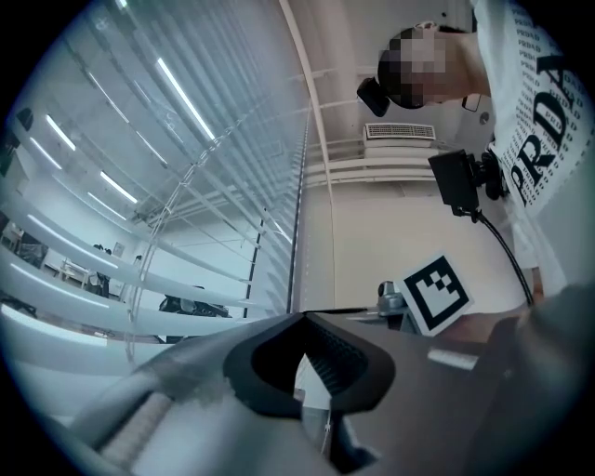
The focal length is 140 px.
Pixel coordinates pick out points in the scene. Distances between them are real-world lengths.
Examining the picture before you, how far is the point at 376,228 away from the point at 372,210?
0.249 m

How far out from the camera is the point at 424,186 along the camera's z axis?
1564 millimetres

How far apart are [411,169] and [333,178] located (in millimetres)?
989

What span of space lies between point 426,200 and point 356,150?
1163 millimetres

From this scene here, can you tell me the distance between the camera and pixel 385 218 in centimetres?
155.1

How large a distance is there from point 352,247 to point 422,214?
1052 millimetres

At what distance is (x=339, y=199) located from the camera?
181.0cm

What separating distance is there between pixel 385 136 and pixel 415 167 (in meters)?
0.574

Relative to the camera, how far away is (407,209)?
1.517 meters

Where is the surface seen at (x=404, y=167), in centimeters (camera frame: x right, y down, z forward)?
(125.8, -85.1, 135.1)

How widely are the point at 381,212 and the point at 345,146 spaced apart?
0.929 m

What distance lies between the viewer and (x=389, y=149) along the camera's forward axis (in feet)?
4.098

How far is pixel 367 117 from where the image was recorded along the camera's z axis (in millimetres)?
1250

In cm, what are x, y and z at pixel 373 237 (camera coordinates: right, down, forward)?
(84.2, -1.1, 150.8)

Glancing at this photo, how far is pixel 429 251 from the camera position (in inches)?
50.40

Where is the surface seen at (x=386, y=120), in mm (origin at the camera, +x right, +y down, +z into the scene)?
(1049, -1441, 1245)

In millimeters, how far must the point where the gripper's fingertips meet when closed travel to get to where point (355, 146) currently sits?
1919

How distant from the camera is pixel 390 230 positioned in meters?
1.484

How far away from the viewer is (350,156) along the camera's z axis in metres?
1.561
